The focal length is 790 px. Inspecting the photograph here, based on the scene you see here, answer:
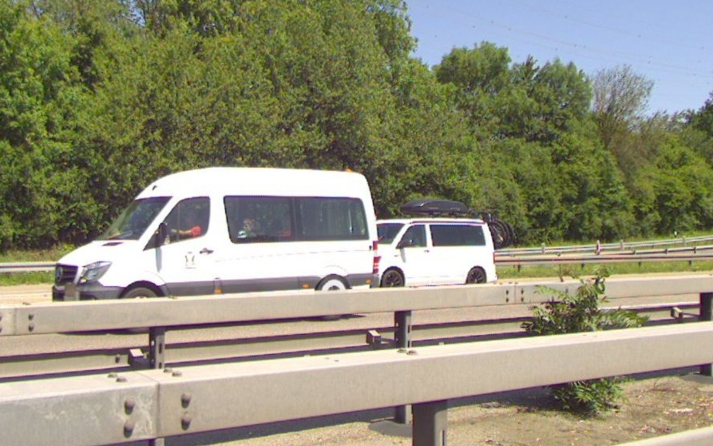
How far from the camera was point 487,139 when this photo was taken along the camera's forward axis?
60.7 metres

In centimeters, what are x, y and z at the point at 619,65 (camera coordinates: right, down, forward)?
(2156, -1276, 7031)

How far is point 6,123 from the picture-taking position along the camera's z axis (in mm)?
30762

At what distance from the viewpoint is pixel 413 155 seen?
47.5 metres

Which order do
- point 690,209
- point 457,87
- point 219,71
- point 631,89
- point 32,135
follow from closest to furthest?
point 32,135 < point 219,71 < point 457,87 < point 631,89 < point 690,209

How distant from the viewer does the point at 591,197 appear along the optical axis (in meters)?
66.1

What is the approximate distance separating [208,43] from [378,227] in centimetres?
2393

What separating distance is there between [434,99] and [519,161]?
934 cm

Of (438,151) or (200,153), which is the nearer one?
(200,153)

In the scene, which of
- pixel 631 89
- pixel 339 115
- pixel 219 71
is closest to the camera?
pixel 219 71

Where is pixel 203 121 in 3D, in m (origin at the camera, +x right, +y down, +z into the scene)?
(-7.45, -4.76, 37.52)

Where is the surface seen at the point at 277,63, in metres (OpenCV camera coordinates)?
(-4.01, -7.72, 39.53)

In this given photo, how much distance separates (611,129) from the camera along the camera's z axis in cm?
7278

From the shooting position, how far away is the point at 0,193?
1202 inches

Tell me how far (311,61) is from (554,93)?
101ft

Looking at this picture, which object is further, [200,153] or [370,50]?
[370,50]

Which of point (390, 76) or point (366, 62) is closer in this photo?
point (366, 62)

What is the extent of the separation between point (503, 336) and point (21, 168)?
2770 centimetres

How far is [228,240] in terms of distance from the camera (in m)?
13.1

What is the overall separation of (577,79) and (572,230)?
37.4ft

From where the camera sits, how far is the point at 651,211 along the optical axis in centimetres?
7279

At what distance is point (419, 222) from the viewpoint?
16.8 m

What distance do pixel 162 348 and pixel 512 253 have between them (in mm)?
15225
